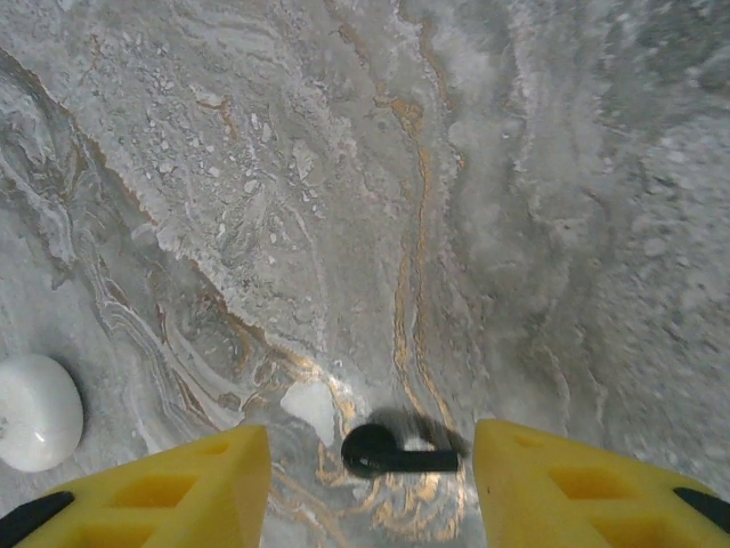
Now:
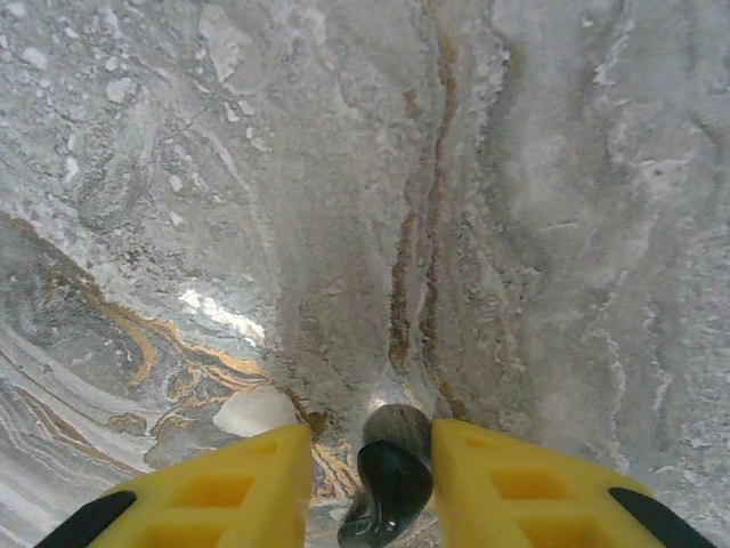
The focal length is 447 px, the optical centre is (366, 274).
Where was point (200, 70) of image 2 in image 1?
[291, 174]
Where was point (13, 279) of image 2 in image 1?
[182, 296]
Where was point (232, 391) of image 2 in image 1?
[293, 380]
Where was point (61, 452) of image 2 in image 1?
[188, 419]
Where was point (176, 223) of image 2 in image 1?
[271, 262]
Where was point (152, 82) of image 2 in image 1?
[267, 181]
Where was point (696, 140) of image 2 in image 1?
[589, 205]
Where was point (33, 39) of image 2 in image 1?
[215, 162]
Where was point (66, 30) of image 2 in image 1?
[230, 157]
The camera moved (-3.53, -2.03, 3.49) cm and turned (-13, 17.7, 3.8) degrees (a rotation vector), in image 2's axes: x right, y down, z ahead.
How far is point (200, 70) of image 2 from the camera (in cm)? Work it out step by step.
Match in image 1: (291, 174)
Lens distortion: small
With the camera's turn undone = (291, 174) rotated by (13, -17.7, -3.8) degrees = (109, 51)
Disparity in x = 109 - 200 = -91 px
Pixels from centre = 109 - 366 = -257 px
Depth = (focal length * move right - pixels from centre * move ahead) / disparity = (447 * (-3.53) - (-257) * 3.49) / (-91) = (-1577.91 - (-896.93)) / (-91) = -680.98 / (-91) = 7.5 cm
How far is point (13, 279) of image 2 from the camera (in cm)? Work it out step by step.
Match in image 1: (182, 296)
Lens distortion: small
With the camera's turn undone = (182, 296) rotated by (13, -17.7, -3.8) degrees = (-16, 207)
Disparity in y = 207 - 279 = -72 px
Pixels from centre = 207 - 274 = -67 px
Depth = (focal length * move down - pixels from centre * move ahead) / disparity = (447 * (-2.03) - (-67) * 3.49) / (-72) = (-907.41 - (-233.83)) / (-72) = -673.58 / (-72) = 9.4 cm
